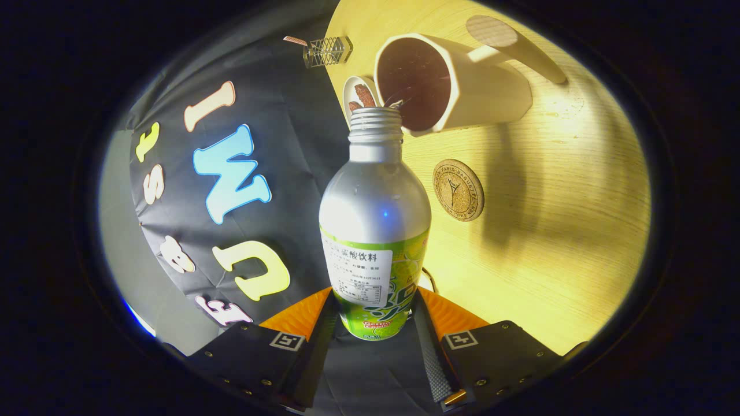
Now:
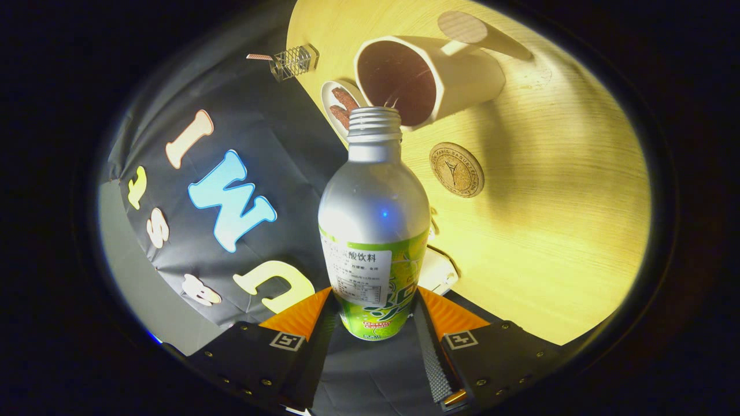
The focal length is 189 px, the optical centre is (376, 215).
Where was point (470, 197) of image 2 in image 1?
[465, 221]
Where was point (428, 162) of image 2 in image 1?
[431, 177]
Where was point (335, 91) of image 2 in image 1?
[358, 87]
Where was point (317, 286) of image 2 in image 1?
[296, 276]
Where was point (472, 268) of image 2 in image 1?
[450, 291]
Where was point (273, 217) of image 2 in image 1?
[267, 198]
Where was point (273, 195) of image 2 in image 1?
[272, 176]
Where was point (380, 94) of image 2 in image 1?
[395, 95]
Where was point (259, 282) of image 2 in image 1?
[236, 260]
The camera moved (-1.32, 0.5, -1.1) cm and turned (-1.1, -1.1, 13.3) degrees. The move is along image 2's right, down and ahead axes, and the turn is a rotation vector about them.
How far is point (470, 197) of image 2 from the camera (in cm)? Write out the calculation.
Match in image 1: (465, 221)
Lens distortion: too large to triangulate
Depth by eye ≈ 28.8 cm
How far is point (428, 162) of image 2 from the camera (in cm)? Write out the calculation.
Match in image 1: (431, 177)
Lens distortion: too large to triangulate
Depth by eye ≈ 31.6 cm
